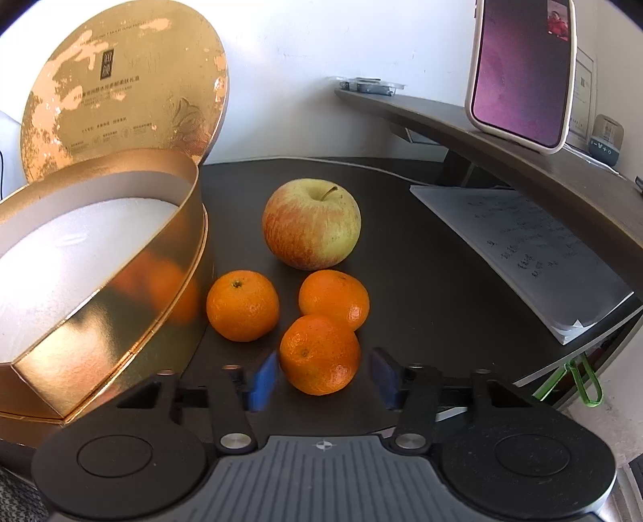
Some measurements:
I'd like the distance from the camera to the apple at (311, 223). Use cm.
20.1 cm

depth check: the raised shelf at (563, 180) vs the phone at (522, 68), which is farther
the phone

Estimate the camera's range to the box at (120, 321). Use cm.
10.9 cm

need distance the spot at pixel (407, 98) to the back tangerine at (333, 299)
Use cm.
35.5 cm

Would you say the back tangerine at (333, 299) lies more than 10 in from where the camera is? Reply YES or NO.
NO

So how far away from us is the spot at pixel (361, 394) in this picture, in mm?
161 mm

